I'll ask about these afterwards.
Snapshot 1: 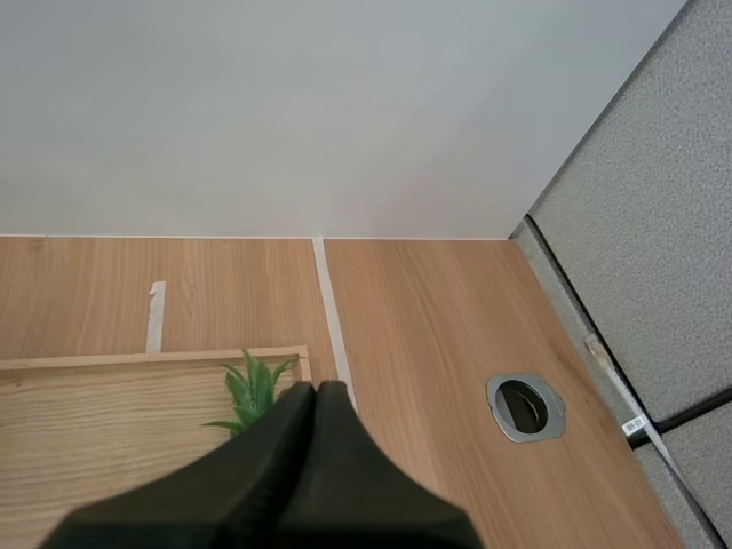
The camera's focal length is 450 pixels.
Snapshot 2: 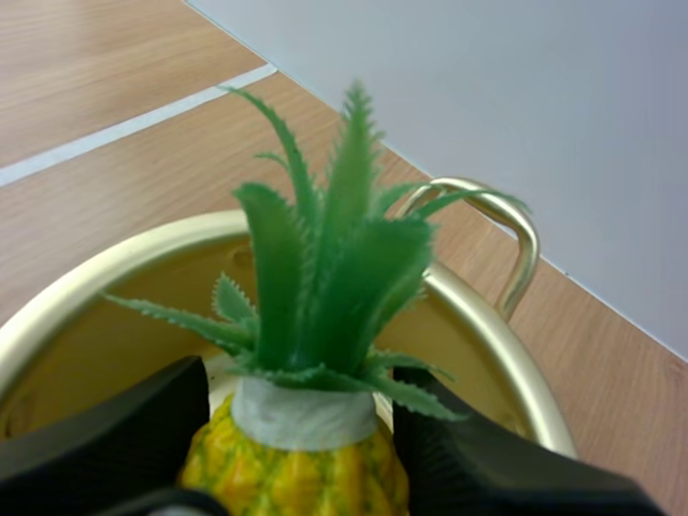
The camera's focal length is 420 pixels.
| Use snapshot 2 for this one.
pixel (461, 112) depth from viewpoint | 24 centimeters |
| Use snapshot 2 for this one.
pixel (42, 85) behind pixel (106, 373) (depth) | 13 centimeters |
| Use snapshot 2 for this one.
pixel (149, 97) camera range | 28 centimeters |
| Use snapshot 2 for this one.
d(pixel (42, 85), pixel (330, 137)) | 19 centimeters |
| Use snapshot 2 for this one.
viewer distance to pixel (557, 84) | 20 centimeters |
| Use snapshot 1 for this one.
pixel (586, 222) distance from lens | 48 centimeters |
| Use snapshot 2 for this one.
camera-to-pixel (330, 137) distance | 29 centimeters |
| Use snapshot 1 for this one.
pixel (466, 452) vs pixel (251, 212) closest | Pixel (466, 452) |
